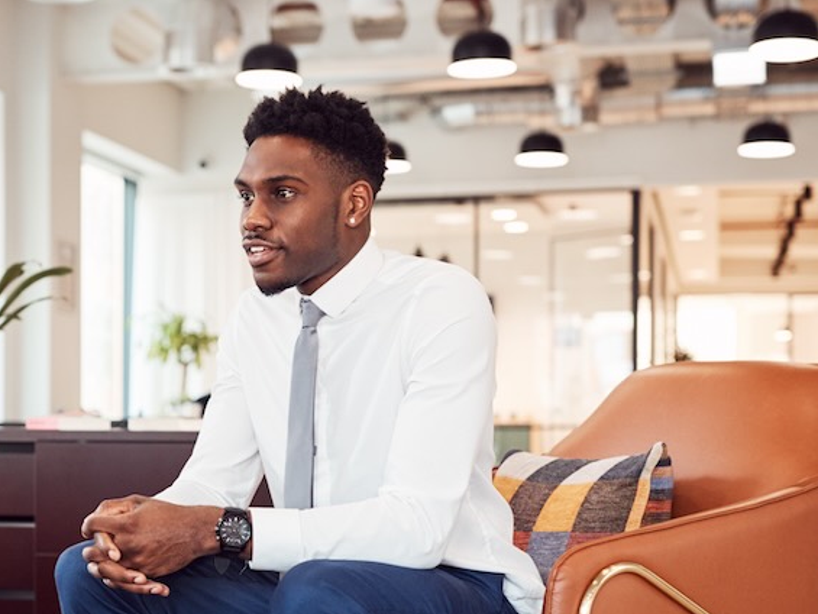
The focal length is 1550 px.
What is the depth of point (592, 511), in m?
2.555
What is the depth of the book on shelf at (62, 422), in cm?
396.9
